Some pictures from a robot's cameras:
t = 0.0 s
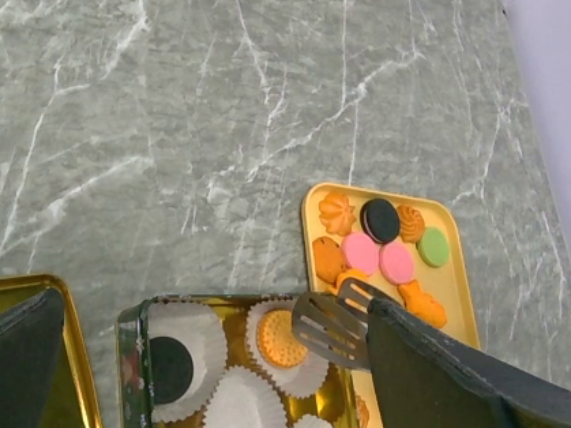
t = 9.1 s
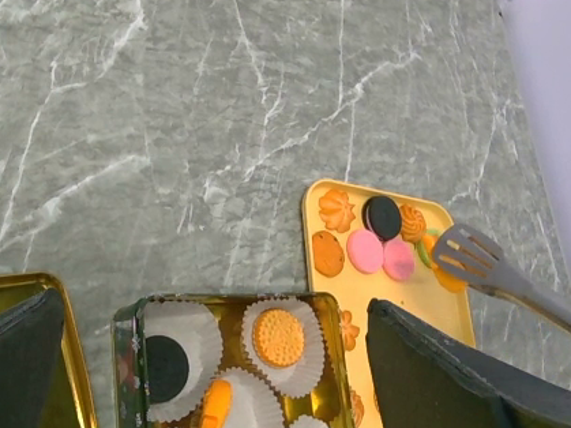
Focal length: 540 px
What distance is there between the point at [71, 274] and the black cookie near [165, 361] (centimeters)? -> 9.0cm.
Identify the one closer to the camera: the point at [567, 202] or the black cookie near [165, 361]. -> The black cookie near [165, 361].
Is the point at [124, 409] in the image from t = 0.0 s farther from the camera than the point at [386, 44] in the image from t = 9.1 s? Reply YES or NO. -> NO.
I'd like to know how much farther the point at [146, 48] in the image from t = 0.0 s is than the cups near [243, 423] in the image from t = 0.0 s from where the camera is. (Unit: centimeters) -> 7.6cm.
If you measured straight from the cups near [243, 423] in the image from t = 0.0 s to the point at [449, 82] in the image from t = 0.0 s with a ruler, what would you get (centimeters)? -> 54.2cm.
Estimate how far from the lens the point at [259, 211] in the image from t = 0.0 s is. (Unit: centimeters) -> 47.9cm.
